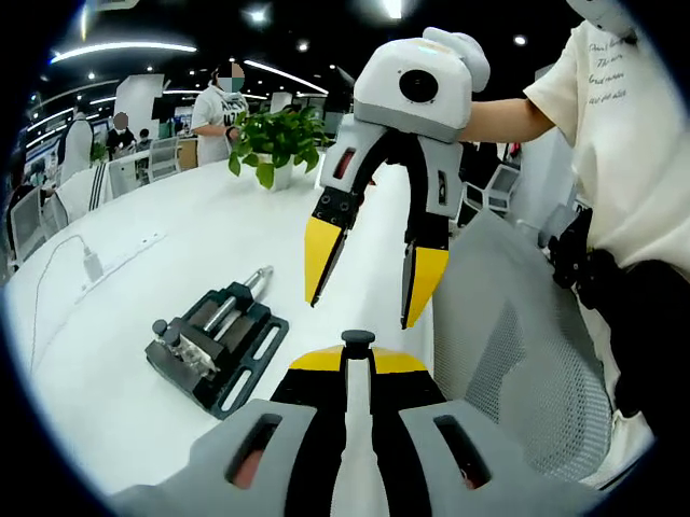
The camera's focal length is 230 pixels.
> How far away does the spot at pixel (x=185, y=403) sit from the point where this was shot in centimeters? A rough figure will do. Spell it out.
Fourteen centimetres
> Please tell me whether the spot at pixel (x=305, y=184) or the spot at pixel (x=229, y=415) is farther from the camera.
The spot at pixel (x=305, y=184)
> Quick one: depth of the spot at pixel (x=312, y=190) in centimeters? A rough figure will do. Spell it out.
Seventy-eight centimetres
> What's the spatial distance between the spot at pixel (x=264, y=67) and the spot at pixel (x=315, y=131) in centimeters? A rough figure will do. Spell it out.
Five hundred forty-nine centimetres
